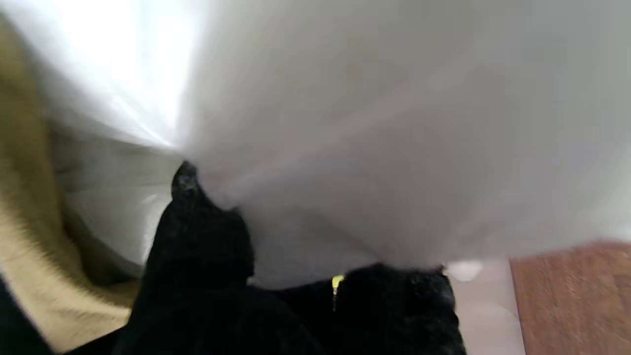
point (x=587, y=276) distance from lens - 12.2 inches.
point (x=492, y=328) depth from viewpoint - 14.7 inches.
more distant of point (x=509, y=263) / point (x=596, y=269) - Point (x=509, y=263).
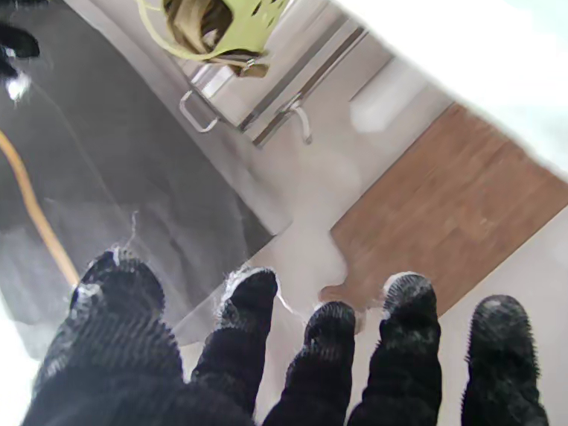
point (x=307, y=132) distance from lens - 21.2 inches.
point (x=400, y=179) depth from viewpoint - 18.4 inches.
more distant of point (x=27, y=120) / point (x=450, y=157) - Point (x=27, y=120).
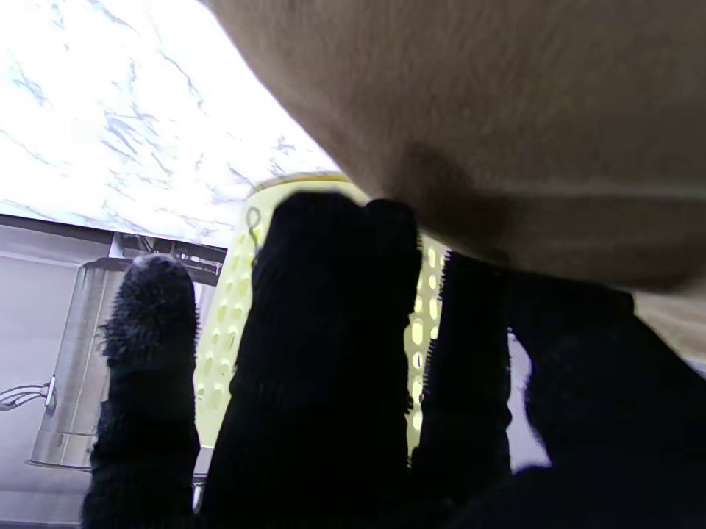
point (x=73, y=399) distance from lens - 17.7 inches.
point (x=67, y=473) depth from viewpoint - 17.1 inches.
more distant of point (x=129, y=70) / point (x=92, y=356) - Point (x=92, y=356).
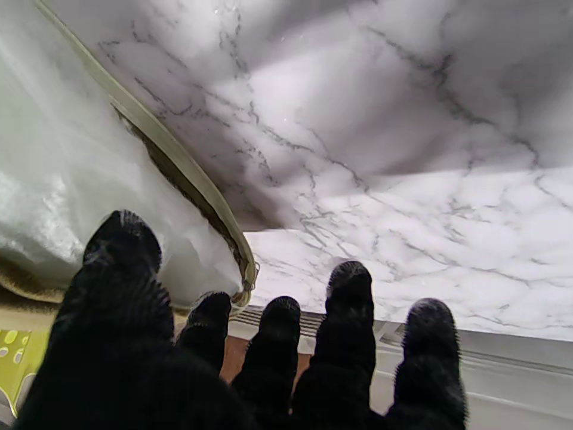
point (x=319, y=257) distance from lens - 12.1 inches.
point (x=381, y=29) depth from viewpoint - 4.6 inches.
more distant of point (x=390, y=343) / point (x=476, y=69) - Point (x=390, y=343).
